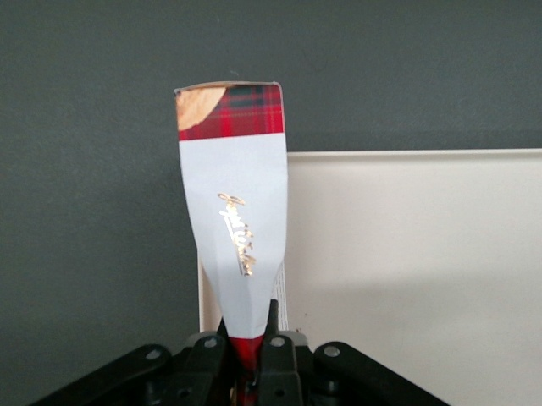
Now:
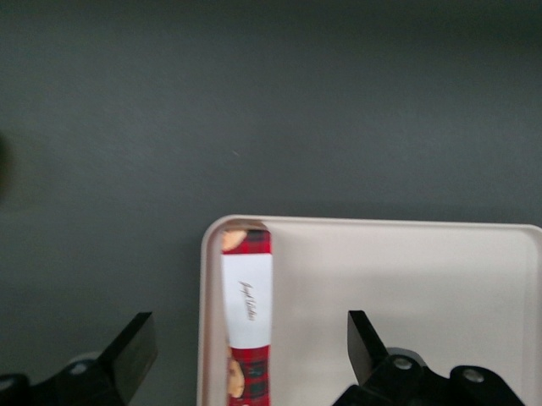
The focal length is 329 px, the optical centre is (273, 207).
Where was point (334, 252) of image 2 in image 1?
[386, 210]
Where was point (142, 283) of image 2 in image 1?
[132, 269]
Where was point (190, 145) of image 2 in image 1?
[187, 80]
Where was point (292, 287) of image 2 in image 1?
[336, 260]
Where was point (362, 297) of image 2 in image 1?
[428, 267]
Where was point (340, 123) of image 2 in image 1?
[379, 44]
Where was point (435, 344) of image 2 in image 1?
[528, 325]
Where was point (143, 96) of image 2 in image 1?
[121, 19]
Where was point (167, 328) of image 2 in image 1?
[169, 329]
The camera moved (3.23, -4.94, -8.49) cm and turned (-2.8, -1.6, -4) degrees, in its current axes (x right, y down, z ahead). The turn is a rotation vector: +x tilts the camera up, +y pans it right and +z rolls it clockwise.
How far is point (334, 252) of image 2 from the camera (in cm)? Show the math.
Same point in image 1: (386, 210)
Lens distortion: small
Without the rotation = (386, 210) rotated by (2.8, 1.6, 4) degrees = (396, 202)
Shift in x = 396 - 334 = 62 px
Pixels from centre = 396 - 273 = 123 px
Depth = (focal length · move right - pixels from centre · move ahead) / shift = (329 · 3.23 - 123 · (-8.49)) / 62 = (1062.67 - (-1044.27)) / 62 = 2106.94 / 62 = 34.0 cm
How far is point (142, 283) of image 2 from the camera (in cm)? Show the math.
Same point in image 1: (132, 269)
Lens distortion: small
Without the rotation = (132, 269) rotated by (2.8, 1.6, 4) degrees = (140, 242)
Shift in y = 242 - 283 = -41 px
Pixels from centre = 242 - 207 = 35 px
Depth = (focal length · move down - pixels from centre · move ahead) / shift = (329 · (-4.94) - 35 · (-8.49)) / (-41) = (-1625.26 - (-297.15)) / (-41) = -1328.11 / (-41) = 32.4 cm
